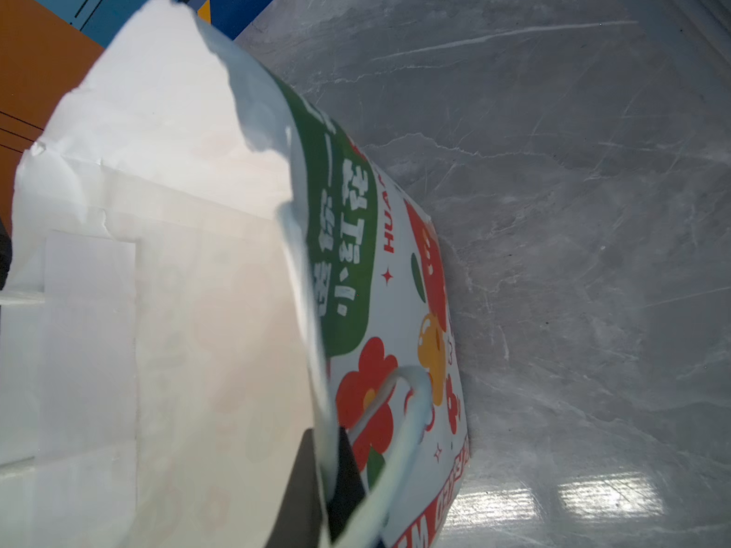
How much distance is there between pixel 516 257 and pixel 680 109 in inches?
5.82

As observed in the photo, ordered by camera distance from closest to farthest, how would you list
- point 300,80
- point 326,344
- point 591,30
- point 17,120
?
point 326,344 → point 591,30 → point 300,80 → point 17,120

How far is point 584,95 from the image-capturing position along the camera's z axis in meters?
0.288

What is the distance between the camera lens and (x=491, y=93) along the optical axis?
1.034 ft

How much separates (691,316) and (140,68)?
34.6 cm

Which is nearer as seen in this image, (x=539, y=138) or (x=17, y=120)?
(x=539, y=138)

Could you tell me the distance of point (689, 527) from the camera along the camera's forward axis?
0.793 ft

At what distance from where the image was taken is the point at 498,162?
0.307 m

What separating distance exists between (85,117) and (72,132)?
0.014 m

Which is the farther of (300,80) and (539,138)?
(300,80)

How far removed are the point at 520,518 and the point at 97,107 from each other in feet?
1.207

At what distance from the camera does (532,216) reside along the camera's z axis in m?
0.292

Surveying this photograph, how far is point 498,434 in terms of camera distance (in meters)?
0.284

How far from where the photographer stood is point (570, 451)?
0.875ft

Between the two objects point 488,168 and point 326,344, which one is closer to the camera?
point 326,344

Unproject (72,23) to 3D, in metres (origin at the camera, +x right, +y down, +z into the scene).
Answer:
(-0.407, -0.327, 0.373)

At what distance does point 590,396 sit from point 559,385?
0.063 ft

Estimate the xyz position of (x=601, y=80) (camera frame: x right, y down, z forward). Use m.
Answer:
(0.192, -0.152, 0.285)

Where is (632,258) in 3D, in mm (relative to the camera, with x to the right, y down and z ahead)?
(198, -12, 266)

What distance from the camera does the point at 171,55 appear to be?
7.7 centimetres

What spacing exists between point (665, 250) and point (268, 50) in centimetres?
49.3

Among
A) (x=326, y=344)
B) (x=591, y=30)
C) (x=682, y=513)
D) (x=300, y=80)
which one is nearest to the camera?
(x=326, y=344)

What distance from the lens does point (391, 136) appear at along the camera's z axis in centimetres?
34.8
